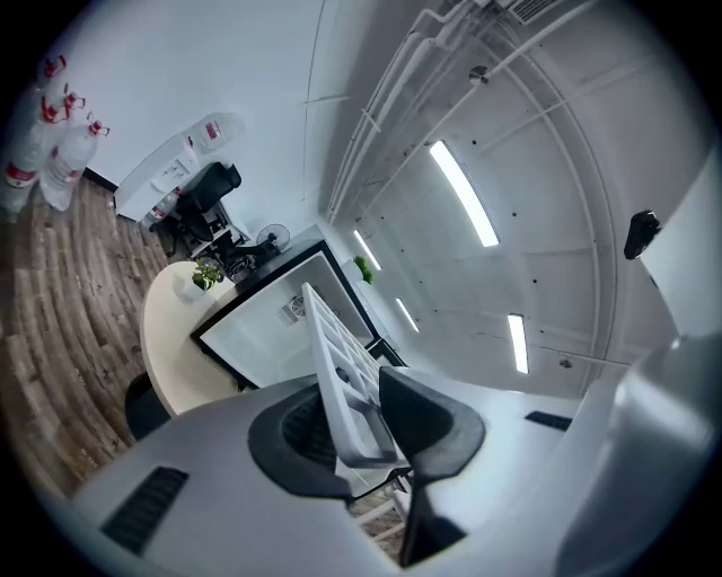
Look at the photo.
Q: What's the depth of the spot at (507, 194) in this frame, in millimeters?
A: Roughly 1603 mm.
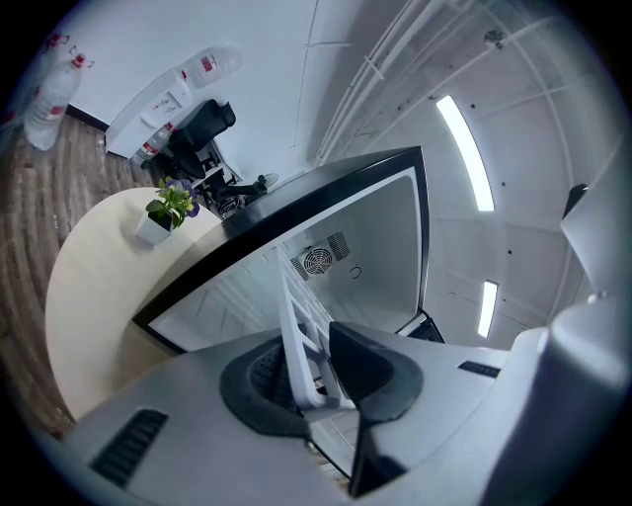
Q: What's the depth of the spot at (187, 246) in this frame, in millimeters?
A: Roughly 377 mm.
